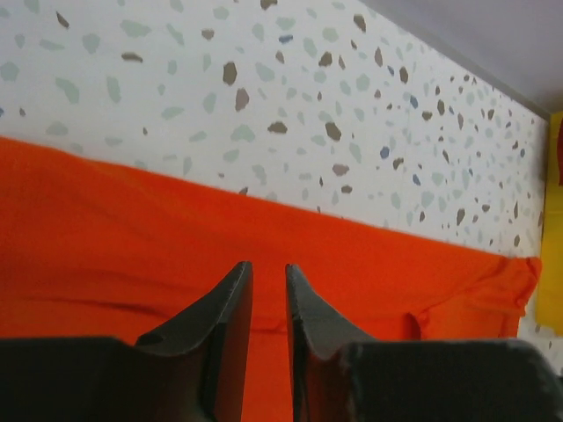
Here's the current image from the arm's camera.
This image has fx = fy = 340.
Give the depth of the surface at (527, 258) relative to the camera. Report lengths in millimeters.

around 477 millimeters

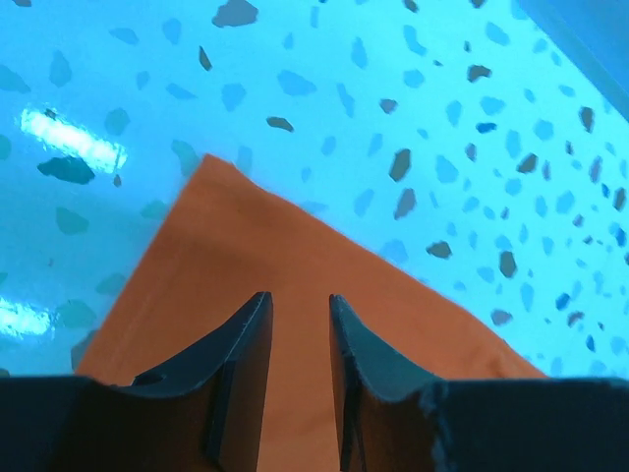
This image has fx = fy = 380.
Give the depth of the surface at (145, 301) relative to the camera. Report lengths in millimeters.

around 177 millimeters

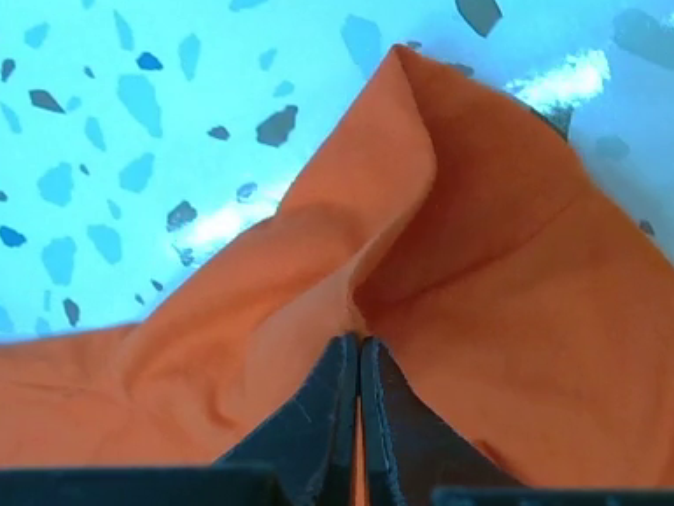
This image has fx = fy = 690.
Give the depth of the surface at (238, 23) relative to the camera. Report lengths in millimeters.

around 238 millimeters

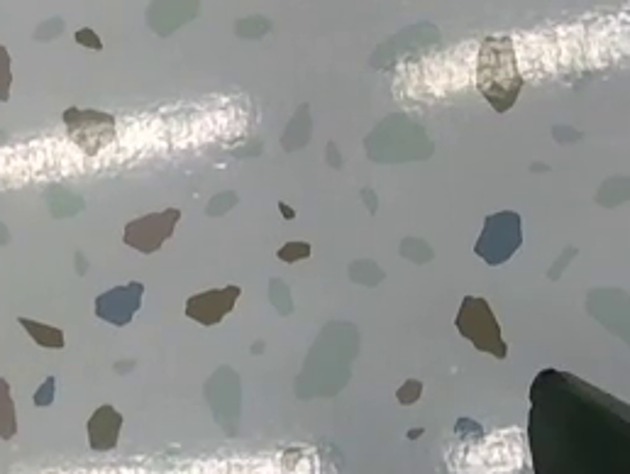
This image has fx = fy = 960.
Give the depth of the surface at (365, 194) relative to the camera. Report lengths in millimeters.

around 283 millimeters

